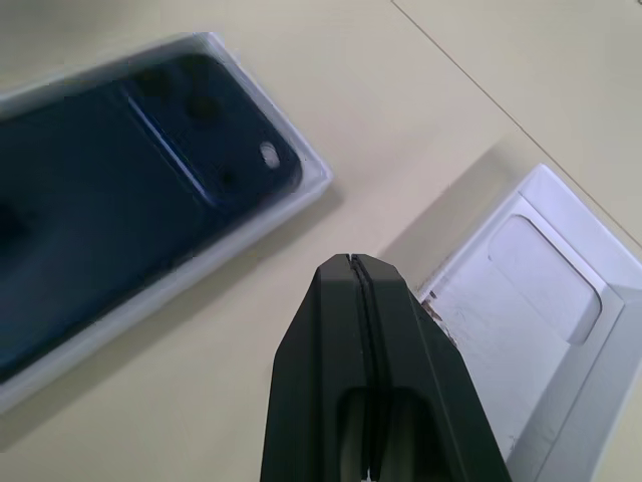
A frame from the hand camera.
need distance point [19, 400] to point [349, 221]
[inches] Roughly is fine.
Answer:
6
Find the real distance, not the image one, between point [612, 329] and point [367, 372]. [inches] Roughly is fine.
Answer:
8
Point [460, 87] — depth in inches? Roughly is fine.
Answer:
10
